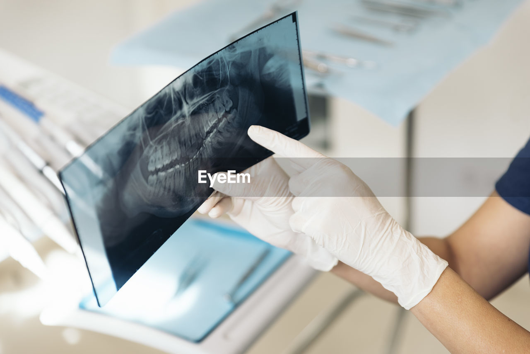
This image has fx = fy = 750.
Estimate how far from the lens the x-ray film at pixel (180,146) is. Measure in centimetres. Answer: about 68.4 centimeters
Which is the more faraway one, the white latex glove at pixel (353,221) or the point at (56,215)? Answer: the point at (56,215)
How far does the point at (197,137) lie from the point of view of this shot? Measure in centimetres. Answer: about 69.6 centimeters
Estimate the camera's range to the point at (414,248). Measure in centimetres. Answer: about 75.5 centimeters
